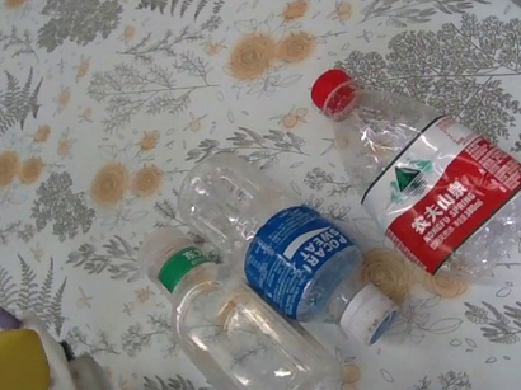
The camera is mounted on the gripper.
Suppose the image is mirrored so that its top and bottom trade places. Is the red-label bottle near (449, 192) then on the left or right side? Right
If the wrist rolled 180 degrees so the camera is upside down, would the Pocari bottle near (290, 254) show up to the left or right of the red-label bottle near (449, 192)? Right
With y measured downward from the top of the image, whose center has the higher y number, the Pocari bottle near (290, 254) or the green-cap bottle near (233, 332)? The green-cap bottle
